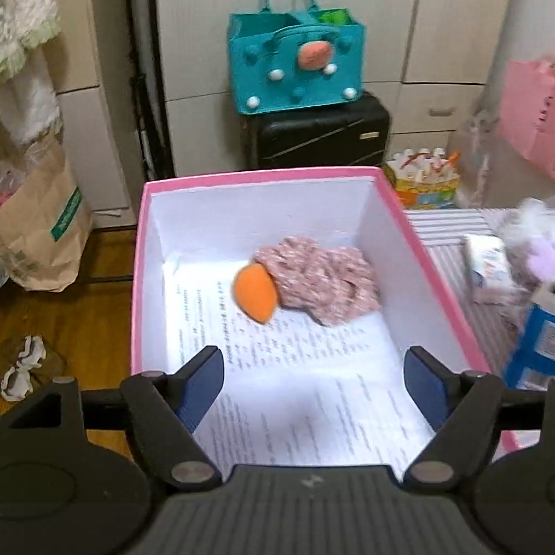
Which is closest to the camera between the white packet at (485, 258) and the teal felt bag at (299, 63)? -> The white packet sits closer.
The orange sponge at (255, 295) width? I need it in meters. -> Around 0.038 m, I'd say.
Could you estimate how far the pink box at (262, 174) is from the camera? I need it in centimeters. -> 33.6 cm.
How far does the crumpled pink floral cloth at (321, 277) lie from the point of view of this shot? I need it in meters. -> Roughly 0.336 m.
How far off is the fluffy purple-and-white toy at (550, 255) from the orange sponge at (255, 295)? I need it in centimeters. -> approx 32.0 cm
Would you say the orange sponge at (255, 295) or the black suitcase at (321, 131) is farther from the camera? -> That would be the black suitcase.
